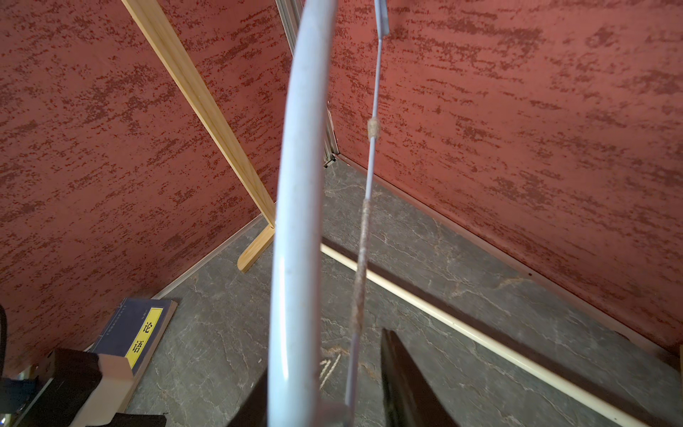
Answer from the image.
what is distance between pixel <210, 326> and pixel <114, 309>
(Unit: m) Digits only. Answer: 0.253
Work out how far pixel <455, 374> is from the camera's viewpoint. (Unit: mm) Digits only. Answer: 305
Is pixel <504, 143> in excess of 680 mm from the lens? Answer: no
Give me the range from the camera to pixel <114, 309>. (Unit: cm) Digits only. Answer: 49.5
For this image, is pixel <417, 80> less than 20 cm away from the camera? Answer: no
